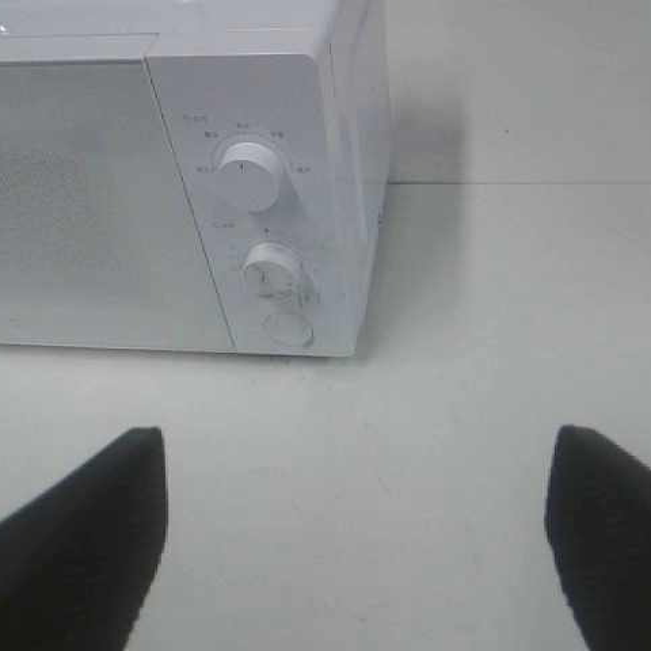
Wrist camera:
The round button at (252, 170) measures 0.03 meters across.
